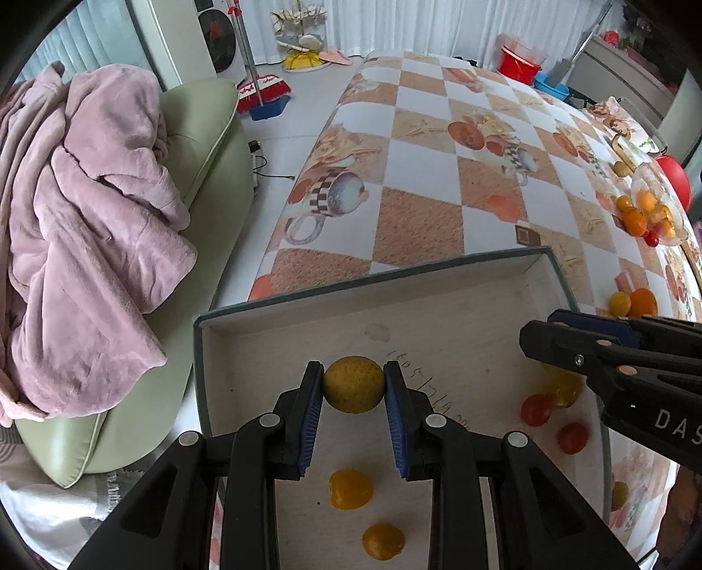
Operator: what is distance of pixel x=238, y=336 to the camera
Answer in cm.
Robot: about 14.4 centimeters
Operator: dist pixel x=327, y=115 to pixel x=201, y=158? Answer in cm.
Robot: about 91.5 centimeters
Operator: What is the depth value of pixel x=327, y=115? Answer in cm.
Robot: about 109.9 centimeters
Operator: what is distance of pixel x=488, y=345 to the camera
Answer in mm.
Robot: about 143 millimeters
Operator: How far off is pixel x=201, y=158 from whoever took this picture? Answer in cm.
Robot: about 43.8 centimeters
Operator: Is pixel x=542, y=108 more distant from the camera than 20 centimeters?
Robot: yep
